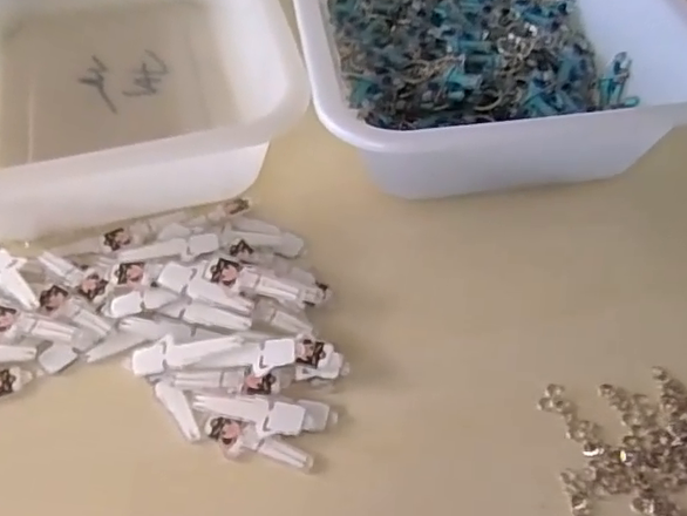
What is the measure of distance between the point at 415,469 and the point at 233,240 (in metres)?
0.171

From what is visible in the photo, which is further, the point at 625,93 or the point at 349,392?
the point at 625,93

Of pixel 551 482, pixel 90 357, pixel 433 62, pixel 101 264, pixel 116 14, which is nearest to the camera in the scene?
pixel 551 482

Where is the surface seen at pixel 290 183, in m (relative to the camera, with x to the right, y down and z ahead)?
(-0.035, -0.048, 0.438)

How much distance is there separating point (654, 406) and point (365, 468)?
152 millimetres

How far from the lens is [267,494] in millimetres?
318

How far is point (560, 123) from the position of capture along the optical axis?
1.273 ft

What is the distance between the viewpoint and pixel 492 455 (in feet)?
1.080

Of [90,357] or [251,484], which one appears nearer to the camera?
[251,484]

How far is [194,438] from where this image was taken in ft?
1.107

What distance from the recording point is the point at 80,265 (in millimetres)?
404

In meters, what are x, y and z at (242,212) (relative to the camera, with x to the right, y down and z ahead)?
(-0.064, -0.029, 0.428)

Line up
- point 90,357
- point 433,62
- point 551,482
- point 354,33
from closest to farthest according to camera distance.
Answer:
point 551,482 → point 90,357 → point 433,62 → point 354,33

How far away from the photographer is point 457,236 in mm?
425

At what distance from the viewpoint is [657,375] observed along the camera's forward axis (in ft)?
1.164

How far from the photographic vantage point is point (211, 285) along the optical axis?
1.246ft

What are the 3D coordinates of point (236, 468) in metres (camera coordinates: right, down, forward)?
(-0.052, 0.102, 0.327)

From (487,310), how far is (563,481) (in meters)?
0.104

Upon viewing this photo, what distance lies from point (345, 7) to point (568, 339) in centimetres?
33.5

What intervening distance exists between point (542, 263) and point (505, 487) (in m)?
0.144

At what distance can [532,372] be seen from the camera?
0.358 metres

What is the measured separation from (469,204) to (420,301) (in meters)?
0.085
